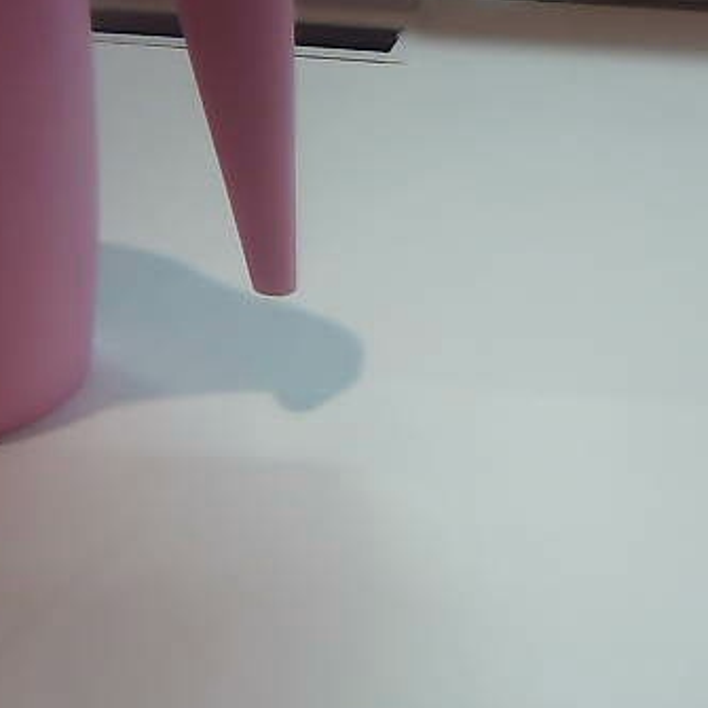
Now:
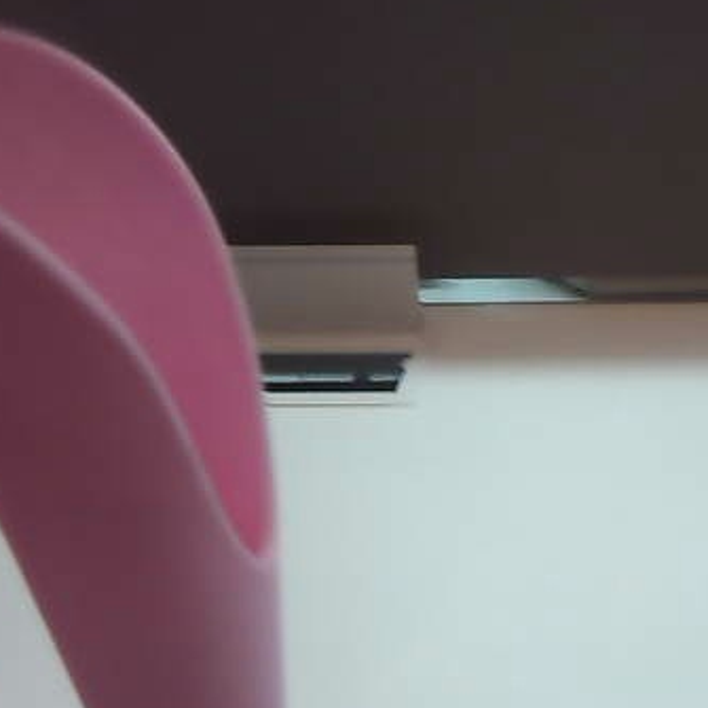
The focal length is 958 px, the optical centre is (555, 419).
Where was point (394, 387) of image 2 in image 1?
[387, 49]
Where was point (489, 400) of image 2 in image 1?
[469, 66]
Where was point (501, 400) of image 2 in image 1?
[480, 67]
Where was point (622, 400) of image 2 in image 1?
[583, 74]
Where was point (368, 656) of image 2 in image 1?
[355, 212]
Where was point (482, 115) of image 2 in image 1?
out of view
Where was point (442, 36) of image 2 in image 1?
out of view
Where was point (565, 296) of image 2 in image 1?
out of view
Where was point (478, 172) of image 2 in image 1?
out of view
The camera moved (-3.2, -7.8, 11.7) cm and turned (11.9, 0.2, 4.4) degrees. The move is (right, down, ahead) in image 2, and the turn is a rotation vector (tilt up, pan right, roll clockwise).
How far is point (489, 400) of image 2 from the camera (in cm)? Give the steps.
Match in image 1: (469, 66)
Lens distortion: small
With the camera's turn undone = (469, 66) rotated by (-11.9, -0.2, -4.4) degrees = (452, 286)
Parallax in y = 286 - 400 = -114 px
Pixels from centre = 286 - 419 = -133 px
Depth = (focal length * move down - pixels from centre * move ahead) / parallax = (958 * (-7.8) - (-133) * 11.7) / (-114) = (-7472.4 - (-1556.1)) / (-114) = -5916.3 / (-114) = 51.9 cm
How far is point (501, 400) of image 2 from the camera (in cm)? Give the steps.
Match in image 1: (480, 67)
Lens distortion: small
With the camera's turn undone = (480, 67) rotated by (-11.9, -0.2, -4.4) degrees = (463, 286)
Parallax in y = 286 - 400 = -114 px
Pixels from centre = 286 - 419 = -133 px
Depth = (focal length * move down - pixels from centre * move ahead) / parallax = (958 * (-7.8) - (-133) * 11.7) / (-114) = (-7472.4 - (-1556.1)) / (-114) = -5916.3 / (-114) = 51.9 cm
